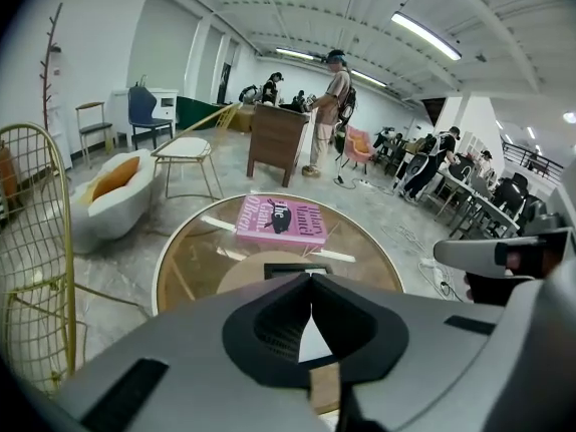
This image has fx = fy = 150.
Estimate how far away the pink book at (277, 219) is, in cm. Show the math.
Actual span ≈ 23.2 cm
Edges: (239, 216), (323, 224)
Span in the image = √((323 - 239)² + (224 - 216)²) = 84 px
Distance from the camera = focal length · actual span / span in the image = 150 · 23.2 / 84 = 41.4 cm
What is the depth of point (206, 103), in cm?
241.0
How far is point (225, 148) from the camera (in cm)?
210.3
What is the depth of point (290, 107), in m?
1.696
